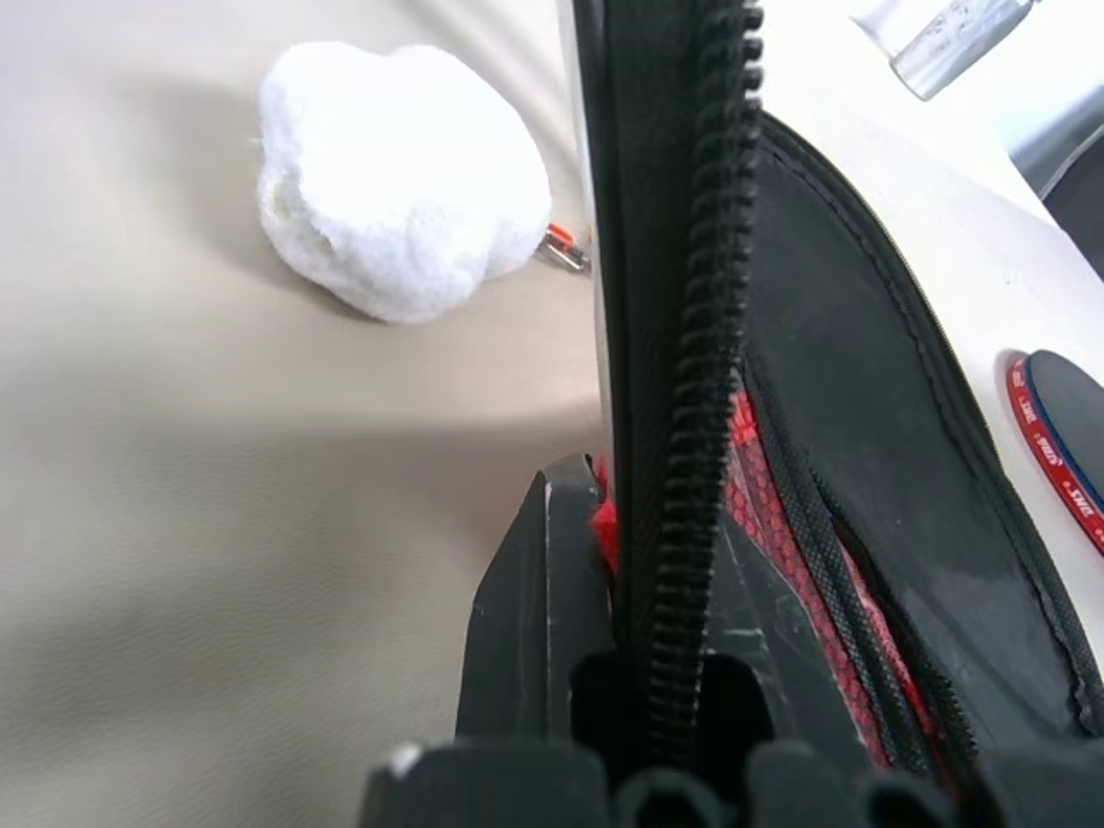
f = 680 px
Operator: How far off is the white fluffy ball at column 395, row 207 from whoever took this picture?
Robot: 14.1 centimetres
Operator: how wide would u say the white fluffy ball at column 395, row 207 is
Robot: 6.6 centimetres
